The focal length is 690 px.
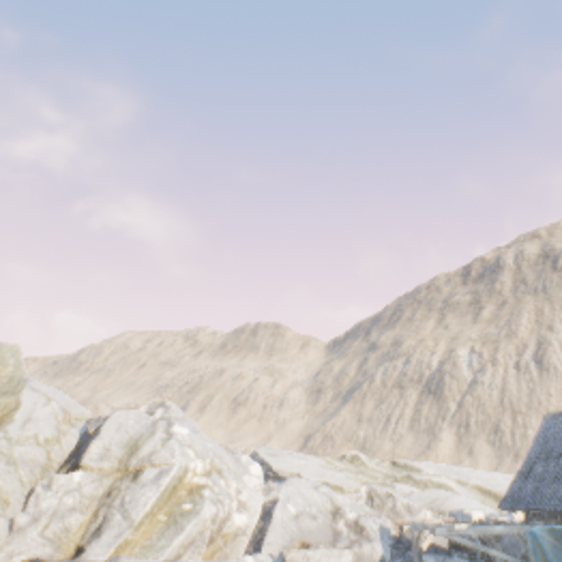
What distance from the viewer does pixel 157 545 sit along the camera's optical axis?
76.7 feet

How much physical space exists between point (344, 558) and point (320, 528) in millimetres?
2350

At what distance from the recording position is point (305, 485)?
29.6 metres

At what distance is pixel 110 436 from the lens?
90.3 ft

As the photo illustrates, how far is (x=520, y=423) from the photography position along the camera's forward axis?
3057 inches

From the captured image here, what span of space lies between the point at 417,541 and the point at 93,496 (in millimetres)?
10875

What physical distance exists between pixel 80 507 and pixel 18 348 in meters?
12.4

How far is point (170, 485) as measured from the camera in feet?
83.3

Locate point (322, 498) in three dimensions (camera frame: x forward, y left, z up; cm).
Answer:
(2972, -188, -846)

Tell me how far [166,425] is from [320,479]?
13.2 metres

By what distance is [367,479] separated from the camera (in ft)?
129

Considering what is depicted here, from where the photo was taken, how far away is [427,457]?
7851 centimetres

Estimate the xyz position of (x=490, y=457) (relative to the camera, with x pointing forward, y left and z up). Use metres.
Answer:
(75.36, -22.48, -17.90)

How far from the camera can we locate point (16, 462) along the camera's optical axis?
26083 millimetres

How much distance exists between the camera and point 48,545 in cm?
2343

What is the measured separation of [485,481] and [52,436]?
24.6m

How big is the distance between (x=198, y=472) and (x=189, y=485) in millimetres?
634

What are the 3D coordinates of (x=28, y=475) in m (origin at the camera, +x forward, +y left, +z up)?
(26.27, 8.65, -6.43)
